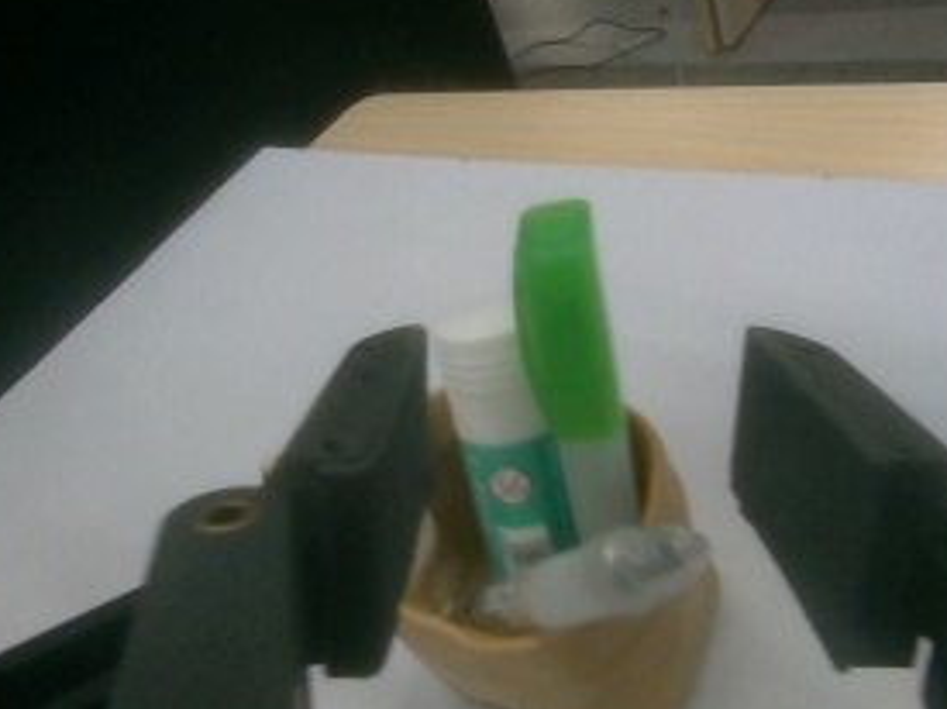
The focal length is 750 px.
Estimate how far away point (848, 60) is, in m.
1.508
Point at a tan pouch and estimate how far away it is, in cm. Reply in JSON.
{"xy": [590, 686], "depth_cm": 15.4}
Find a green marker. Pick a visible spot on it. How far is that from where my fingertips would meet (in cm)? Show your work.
Where the fingertips would meet: at (574, 377), depth ≈ 11.2 cm
Green marker: at (563, 335), depth ≈ 13.1 cm
Forward = object depth - fingertip depth = 13.1 - 11.2 = 1.9 cm
Right of the fingertips ≈ -0.1 cm
Down from the fingertips ≈ -0.6 cm
Straight-line distance = sqrt(forward^2 + right^2 + down^2) = sqrt(1.9^2 + (-0.1)^2 + (-0.6)^2) = 2.0 cm
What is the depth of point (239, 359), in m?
0.371
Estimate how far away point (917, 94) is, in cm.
35.3
